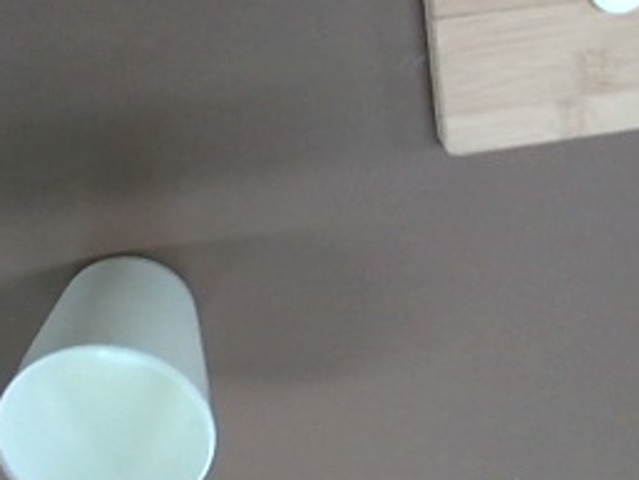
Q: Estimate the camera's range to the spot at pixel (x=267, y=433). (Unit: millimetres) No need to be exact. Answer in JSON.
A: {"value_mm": 448}
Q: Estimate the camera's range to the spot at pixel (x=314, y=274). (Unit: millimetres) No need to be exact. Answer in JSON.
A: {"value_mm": 409}
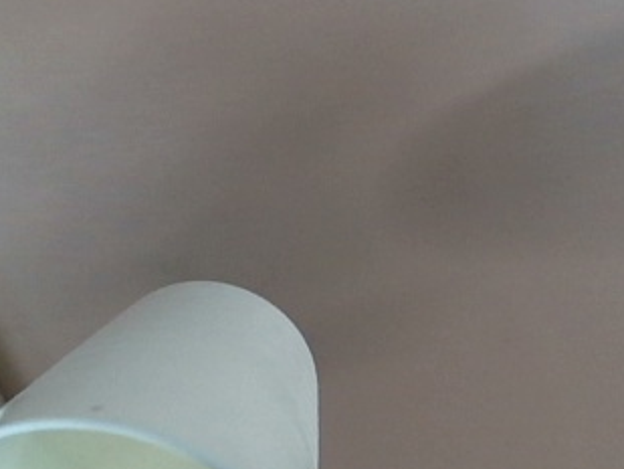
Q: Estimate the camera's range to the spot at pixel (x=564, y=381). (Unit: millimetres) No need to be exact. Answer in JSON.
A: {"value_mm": 322}
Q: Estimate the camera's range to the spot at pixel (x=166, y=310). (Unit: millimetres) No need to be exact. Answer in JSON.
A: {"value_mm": 184}
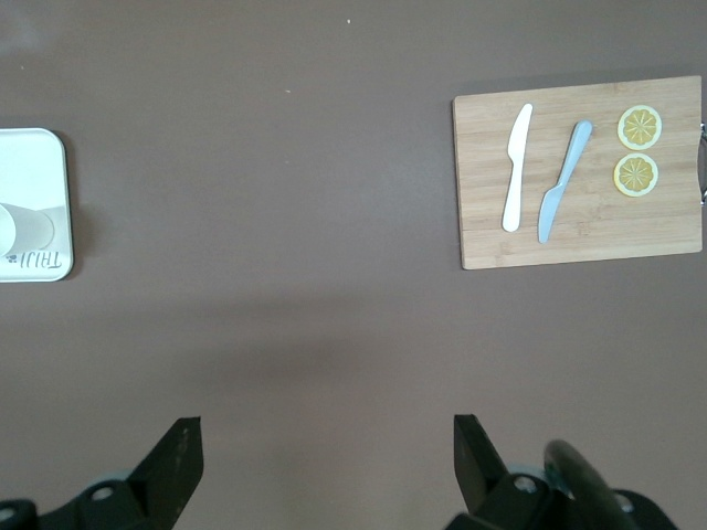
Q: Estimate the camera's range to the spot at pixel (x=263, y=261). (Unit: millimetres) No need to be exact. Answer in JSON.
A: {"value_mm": 623}
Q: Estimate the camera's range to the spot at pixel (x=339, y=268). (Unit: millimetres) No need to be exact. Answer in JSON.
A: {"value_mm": 621}
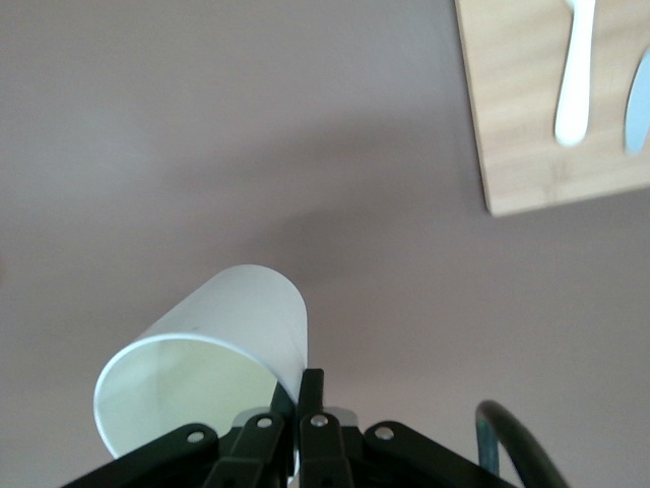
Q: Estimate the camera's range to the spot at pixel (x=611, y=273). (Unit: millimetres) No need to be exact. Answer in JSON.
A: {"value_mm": 357}
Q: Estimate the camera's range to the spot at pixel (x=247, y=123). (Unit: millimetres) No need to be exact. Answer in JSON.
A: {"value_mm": 357}
